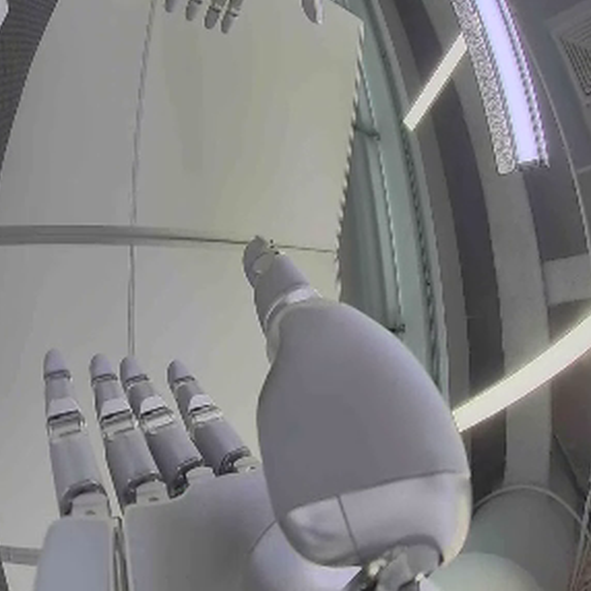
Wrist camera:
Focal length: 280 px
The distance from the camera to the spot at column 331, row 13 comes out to 103 cm.
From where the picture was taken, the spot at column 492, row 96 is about 42 cm away.
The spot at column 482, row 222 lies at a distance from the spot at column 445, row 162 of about 52 cm.
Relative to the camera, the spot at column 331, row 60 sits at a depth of 109 cm.
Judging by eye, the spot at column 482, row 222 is 196 cm from the camera.
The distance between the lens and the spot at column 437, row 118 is 210 cm.
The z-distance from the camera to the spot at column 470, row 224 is 205 cm.
